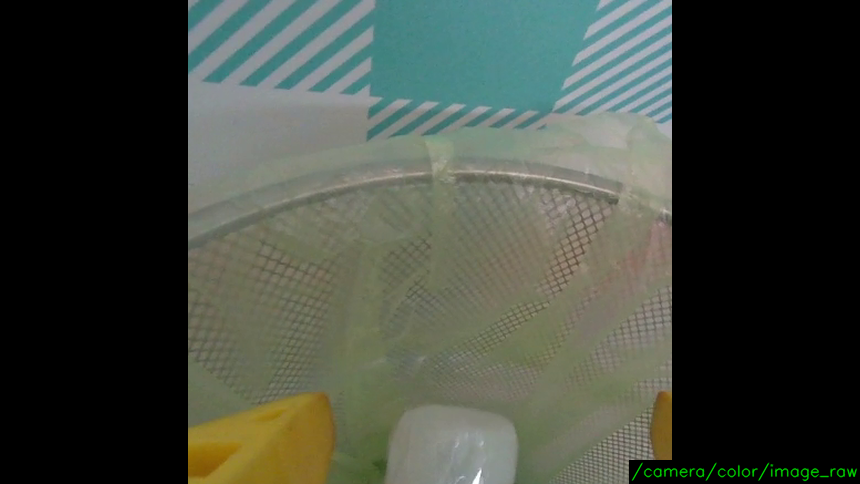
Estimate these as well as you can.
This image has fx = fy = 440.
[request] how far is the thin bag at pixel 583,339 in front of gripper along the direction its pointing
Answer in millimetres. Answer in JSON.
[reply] {"estimate_mm": 85}
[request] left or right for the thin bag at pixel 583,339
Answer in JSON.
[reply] {"estimate": "right"}
